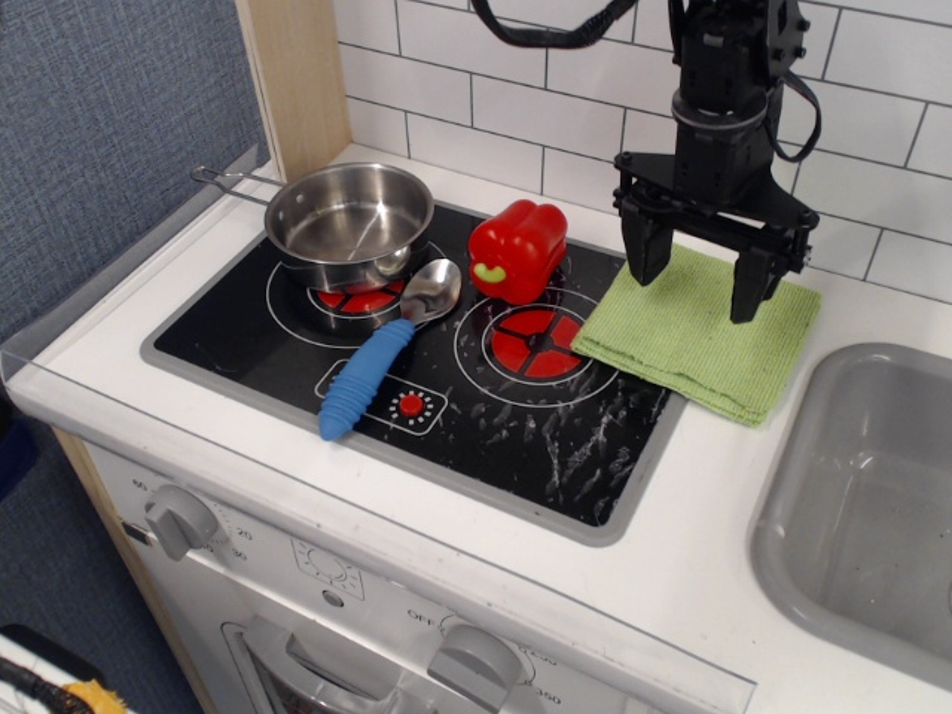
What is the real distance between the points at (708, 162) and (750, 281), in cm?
6.2
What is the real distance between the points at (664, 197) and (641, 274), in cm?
4.4
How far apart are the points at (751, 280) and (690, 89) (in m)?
0.096
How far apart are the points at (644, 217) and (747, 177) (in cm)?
5.3
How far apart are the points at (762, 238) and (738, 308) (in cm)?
4.1
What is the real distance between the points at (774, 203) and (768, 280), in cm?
3.6
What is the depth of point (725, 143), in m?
0.392
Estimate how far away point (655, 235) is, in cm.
46.6
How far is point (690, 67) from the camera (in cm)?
37.9
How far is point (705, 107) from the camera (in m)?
0.387
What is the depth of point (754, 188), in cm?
42.2
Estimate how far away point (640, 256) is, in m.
0.467
